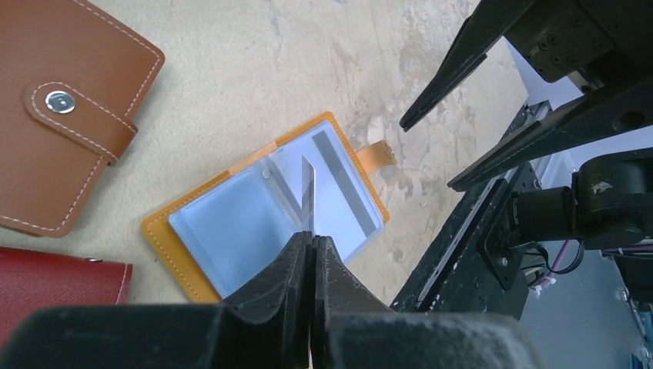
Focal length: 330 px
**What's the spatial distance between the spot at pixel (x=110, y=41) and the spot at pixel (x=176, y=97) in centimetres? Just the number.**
4.3

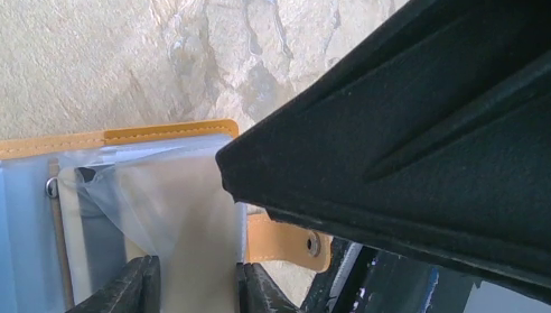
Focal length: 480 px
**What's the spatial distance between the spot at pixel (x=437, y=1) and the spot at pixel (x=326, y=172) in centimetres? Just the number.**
3.8

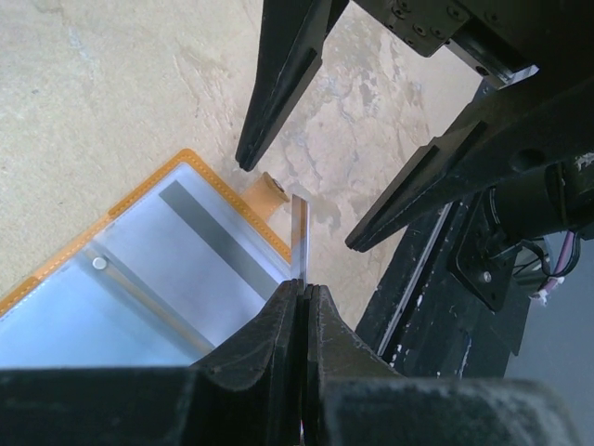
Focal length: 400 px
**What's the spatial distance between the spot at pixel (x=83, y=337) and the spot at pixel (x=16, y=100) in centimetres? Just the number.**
11.7

